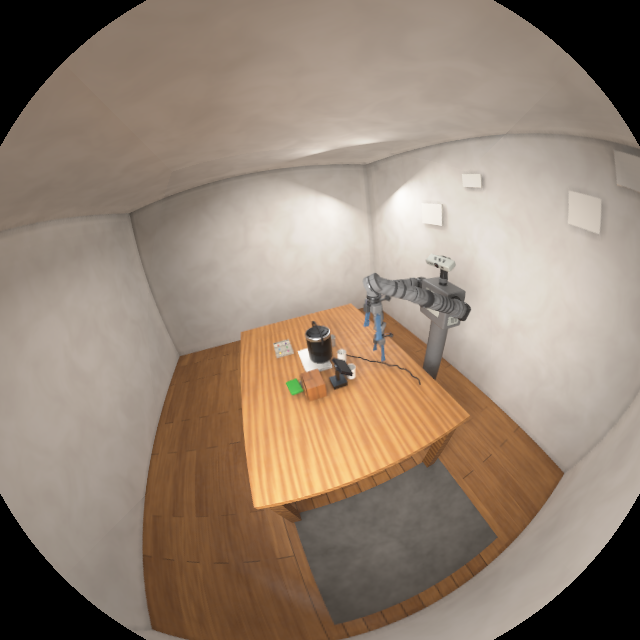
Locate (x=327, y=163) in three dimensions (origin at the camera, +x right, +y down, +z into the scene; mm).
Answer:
(110, -2301, 2658)

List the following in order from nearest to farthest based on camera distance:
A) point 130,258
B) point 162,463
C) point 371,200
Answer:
point 162,463
point 130,258
point 371,200

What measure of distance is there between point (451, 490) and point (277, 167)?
4.043 meters

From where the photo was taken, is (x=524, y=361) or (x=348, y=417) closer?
(x=348, y=417)

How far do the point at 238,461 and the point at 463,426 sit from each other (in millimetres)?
2164

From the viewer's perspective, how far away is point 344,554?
873mm

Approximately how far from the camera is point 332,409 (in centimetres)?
127.9

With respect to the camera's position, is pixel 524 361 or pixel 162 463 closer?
pixel 524 361

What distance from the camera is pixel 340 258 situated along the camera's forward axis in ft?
11.440

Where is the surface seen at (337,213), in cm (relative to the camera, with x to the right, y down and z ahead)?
(27.3, -165.8, 313.6)

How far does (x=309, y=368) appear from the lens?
1.626m

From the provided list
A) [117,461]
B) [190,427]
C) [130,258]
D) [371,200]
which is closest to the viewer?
[117,461]

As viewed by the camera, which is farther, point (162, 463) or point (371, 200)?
point (371, 200)

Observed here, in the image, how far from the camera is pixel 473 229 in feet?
5.264

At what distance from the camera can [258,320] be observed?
351.8 cm

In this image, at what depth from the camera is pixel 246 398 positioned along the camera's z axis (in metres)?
1.427

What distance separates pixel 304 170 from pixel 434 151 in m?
1.843

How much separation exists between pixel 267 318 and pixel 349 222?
6.758 feet

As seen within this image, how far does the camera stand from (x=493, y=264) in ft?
4.954

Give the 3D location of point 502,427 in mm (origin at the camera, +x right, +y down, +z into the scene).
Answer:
(1808, 1065, 1452)

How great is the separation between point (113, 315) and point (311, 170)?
3.241 m

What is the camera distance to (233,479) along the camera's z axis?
1479mm

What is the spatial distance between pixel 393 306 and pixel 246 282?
7.794ft
